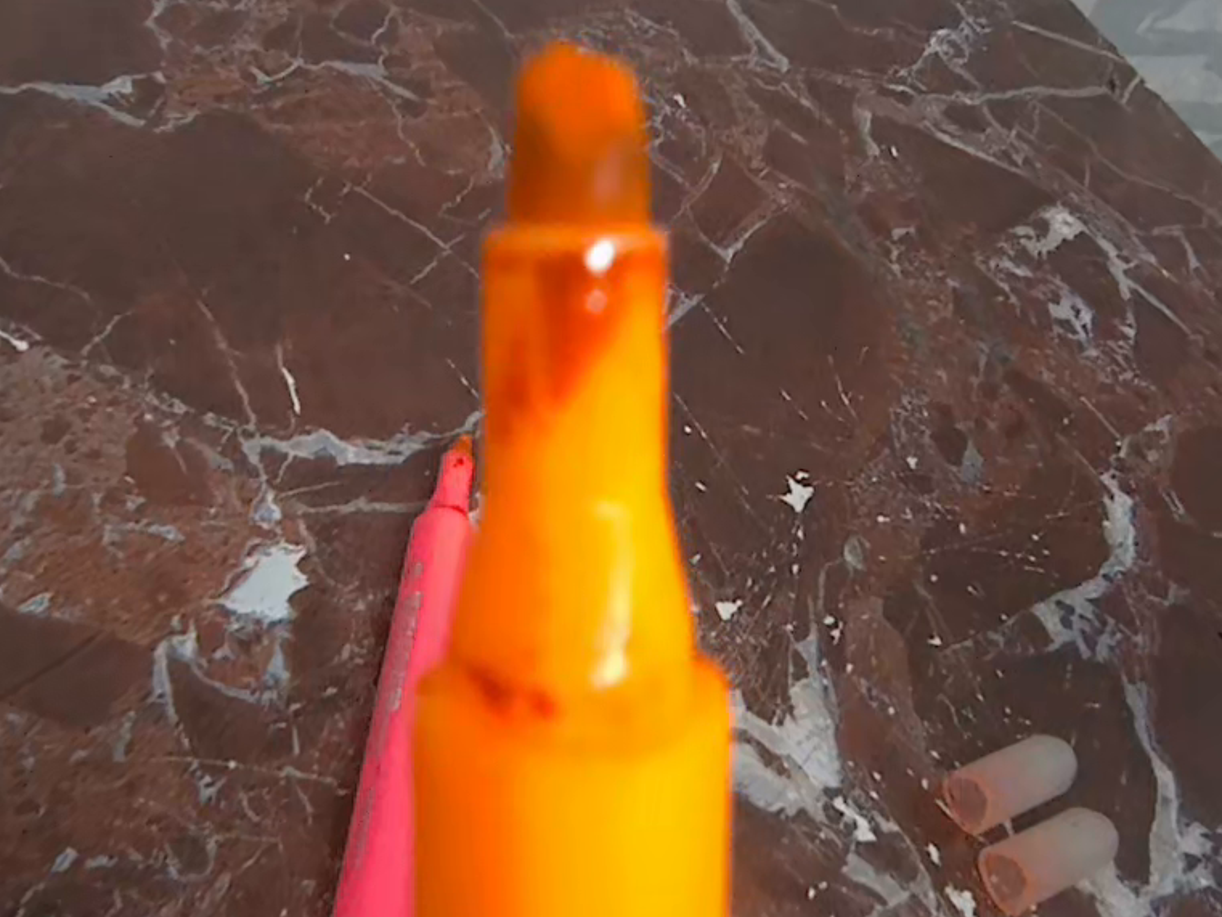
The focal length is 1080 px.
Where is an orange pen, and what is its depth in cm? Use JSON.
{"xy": [575, 700], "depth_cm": 5.3}
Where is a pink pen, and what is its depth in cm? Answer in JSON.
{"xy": [373, 893], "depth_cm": 20.3}
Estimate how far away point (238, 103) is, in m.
0.32
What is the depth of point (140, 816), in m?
0.21
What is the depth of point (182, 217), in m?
0.29
